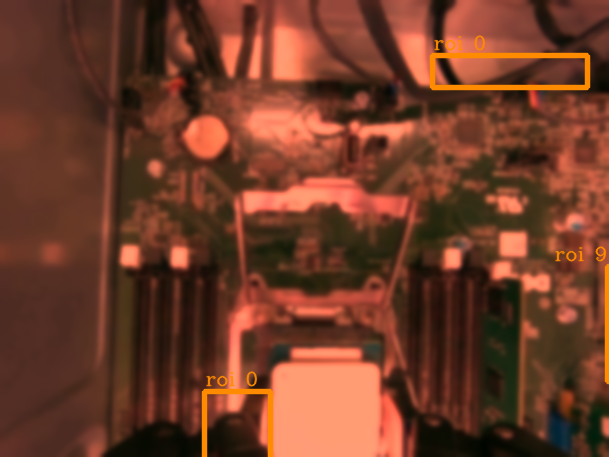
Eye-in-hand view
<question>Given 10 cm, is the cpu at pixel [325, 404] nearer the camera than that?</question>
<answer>no</answer>
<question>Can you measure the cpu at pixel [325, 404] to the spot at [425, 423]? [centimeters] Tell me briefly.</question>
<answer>Best guess: 5.0 cm.</answer>
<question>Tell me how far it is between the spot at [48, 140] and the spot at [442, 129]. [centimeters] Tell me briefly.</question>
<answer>Somewhere around 16.2 cm.</answer>
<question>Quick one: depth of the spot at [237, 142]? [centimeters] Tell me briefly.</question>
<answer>Roughly 17.6 cm from the viewpoint.</answer>
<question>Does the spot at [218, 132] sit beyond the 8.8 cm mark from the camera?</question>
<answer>yes</answer>
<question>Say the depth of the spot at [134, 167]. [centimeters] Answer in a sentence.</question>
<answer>I'd say 17.3 cm.</answer>
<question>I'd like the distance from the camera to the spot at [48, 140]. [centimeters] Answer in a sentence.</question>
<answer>Its depth is about 12.4 cm.</answer>
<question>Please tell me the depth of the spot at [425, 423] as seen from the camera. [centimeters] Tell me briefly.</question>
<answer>Somewhere near 10.6 cm.</answer>
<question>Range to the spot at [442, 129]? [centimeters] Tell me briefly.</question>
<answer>Close to 17.9 cm.</answer>
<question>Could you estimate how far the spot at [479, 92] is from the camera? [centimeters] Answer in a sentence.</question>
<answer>I'd say 17.3 cm.</answer>
